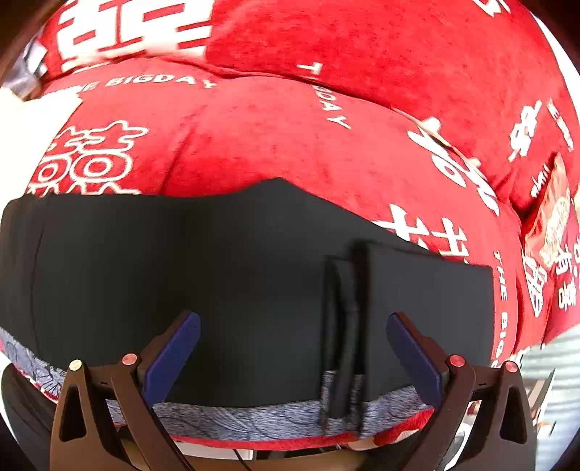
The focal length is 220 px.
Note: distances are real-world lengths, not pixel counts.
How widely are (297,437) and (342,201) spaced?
0.730ft

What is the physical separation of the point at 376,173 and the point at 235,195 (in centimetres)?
18.3

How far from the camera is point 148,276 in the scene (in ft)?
0.441

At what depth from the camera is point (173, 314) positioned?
135 millimetres

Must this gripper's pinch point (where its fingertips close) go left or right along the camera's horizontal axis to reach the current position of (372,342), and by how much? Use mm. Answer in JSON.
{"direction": "right", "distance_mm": 58}

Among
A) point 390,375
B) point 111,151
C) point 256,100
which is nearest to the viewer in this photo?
point 390,375

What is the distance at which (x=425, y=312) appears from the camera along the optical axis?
0.529ft

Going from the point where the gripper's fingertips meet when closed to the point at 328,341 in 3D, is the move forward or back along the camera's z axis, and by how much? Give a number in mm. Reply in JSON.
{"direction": "forward", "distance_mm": 23}

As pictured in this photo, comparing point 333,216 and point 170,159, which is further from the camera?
point 170,159

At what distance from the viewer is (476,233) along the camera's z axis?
0.303 meters

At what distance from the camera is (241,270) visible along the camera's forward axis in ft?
0.505

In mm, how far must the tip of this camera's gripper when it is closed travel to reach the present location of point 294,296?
28

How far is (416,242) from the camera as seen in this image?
23.3 centimetres

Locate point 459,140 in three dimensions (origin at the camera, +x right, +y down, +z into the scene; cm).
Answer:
(37.4, -23.7, 35.1)

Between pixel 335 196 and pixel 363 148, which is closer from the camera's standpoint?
pixel 335 196

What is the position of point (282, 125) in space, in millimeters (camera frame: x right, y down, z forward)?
(-11, -150, 247)

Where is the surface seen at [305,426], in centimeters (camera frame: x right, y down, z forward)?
(1.1, 14.3, 13.5)

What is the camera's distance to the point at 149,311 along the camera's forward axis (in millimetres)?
130

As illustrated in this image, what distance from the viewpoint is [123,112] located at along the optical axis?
0.189 metres

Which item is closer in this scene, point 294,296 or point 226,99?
point 294,296

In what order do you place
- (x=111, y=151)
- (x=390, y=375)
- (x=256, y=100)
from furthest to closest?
1. (x=256, y=100)
2. (x=111, y=151)
3. (x=390, y=375)

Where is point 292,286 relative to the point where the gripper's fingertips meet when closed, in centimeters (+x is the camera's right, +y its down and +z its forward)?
(0.1, -0.6, 2.9)

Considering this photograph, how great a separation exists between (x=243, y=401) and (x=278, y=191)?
16.2cm

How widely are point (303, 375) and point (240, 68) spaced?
44.2 cm

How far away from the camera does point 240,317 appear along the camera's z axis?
0.482ft

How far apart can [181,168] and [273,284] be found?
160mm

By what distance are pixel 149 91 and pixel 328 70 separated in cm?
28.1
